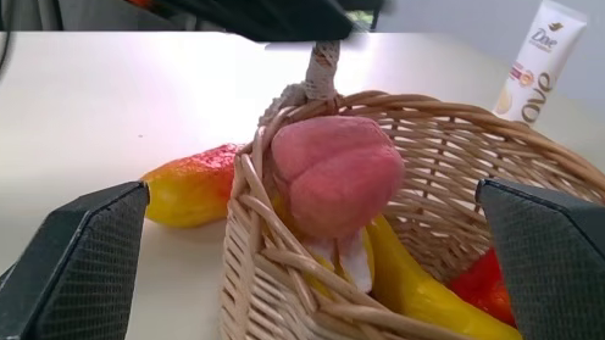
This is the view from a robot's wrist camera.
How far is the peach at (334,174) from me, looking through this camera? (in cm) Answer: Looks like 23.3 cm.
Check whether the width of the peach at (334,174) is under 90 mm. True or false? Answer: true
